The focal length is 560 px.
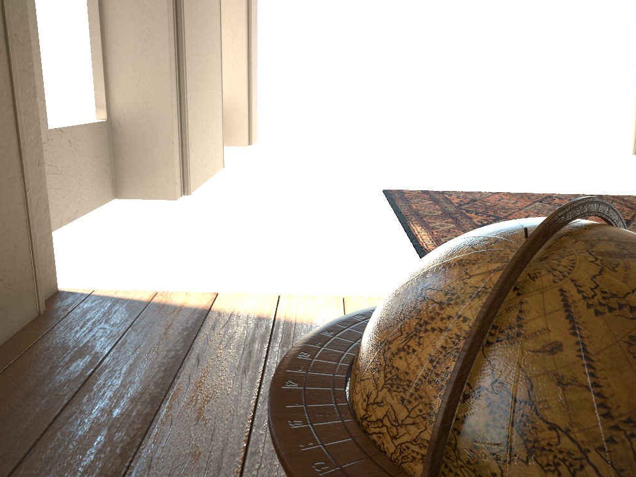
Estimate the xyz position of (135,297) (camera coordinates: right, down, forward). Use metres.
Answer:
(-1.46, 0.47, 4.50)

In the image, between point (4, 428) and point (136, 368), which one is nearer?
point (4, 428)

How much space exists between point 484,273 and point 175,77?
778 centimetres

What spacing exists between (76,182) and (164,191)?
149 cm

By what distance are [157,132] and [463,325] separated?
768cm

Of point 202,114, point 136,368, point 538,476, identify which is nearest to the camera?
point 538,476

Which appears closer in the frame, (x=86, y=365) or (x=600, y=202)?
(x=600, y=202)

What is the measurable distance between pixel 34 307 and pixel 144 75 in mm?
4725

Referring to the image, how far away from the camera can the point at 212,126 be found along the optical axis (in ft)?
34.3

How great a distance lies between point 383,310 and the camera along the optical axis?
1.25 meters

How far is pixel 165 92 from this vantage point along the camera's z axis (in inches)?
312

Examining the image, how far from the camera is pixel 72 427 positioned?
277cm

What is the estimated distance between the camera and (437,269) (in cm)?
118

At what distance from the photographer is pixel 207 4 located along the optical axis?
31.9 feet

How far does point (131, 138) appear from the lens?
8.09 meters

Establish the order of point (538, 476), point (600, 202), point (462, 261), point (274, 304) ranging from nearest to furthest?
point (538, 476)
point (462, 261)
point (600, 202)
point (274, 304)

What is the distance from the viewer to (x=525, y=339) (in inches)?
37.4

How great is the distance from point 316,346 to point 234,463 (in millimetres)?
1322

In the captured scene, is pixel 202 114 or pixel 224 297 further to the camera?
pixel 202 114

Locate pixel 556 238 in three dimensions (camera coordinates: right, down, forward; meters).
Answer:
(0.47, 0.00, 1.10)

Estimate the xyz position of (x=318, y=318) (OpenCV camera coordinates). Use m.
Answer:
(0.00, 0.60, 4.18)

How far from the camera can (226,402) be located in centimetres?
302

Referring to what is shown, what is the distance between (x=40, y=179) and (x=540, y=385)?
4.23 m
